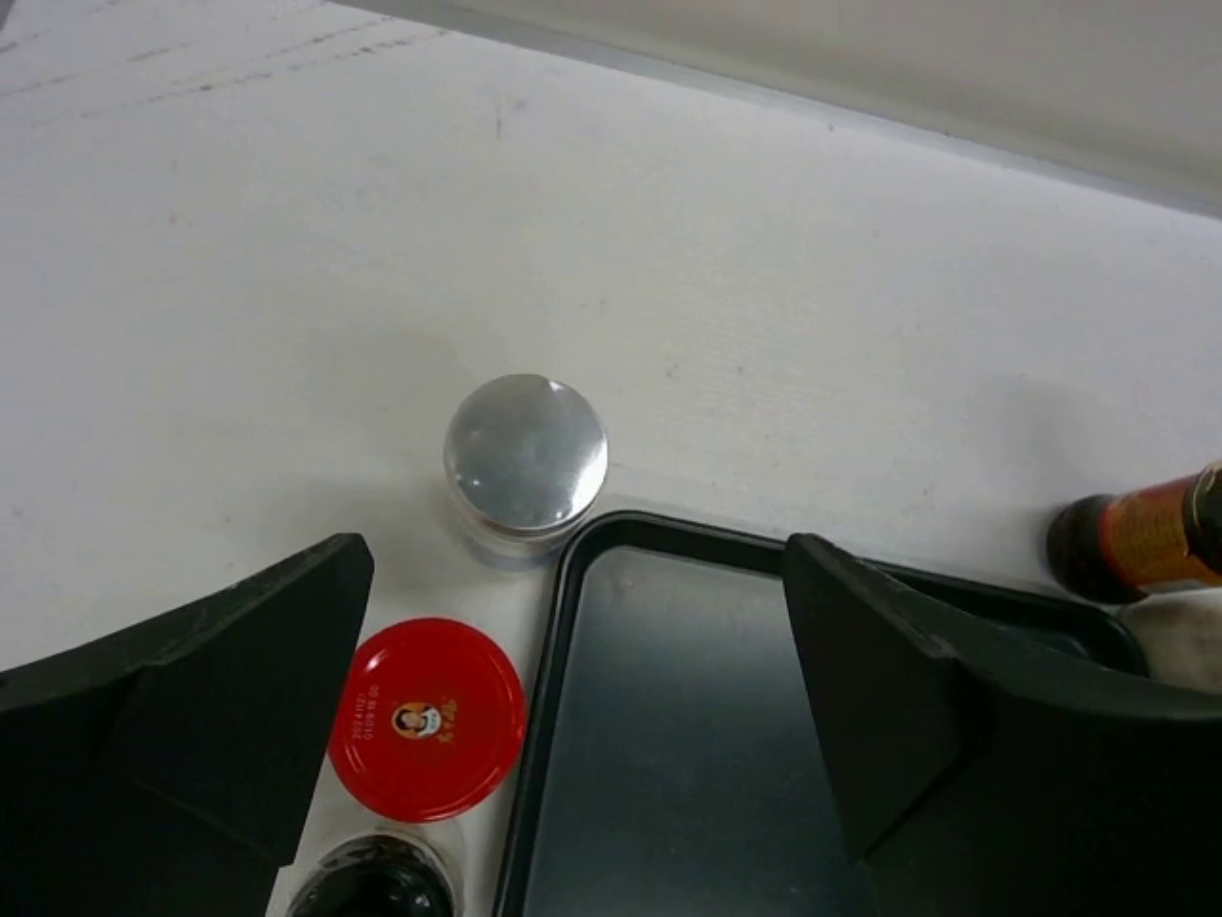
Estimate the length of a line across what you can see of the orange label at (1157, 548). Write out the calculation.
Actual size: about 5.0 cm
Endpoints: (1143, 489), (1166, 582)
Size in the image = sqrt((1166 - 1143)^2 + (582 - 489)^2) = 96 px
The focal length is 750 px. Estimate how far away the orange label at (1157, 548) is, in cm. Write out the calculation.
Distance = focal length * actual size / size in the image = 750 * 5.0 / 96 = 39.1 cm
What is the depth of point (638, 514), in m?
0.39
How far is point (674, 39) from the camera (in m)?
0.50
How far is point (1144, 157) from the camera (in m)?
0.54
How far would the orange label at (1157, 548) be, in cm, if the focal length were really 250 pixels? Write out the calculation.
Distance = focal length * actual size / size in the image = 250 * 5.0 / 96 = 13.0 cm
